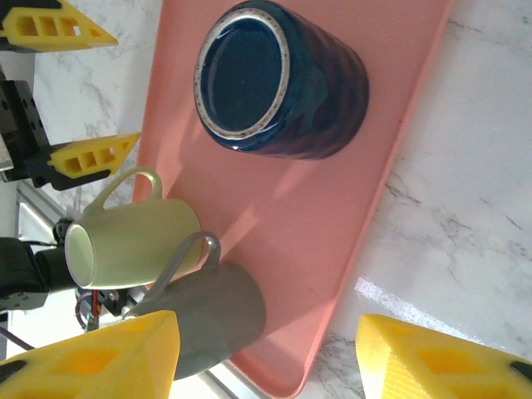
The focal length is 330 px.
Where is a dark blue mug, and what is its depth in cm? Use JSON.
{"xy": [281, 89], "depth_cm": 16.5}
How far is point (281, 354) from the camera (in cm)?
28.5
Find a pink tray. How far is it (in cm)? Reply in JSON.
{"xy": [288, 219], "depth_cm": 27.0}
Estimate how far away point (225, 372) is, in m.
0.33
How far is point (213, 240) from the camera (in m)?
0.30
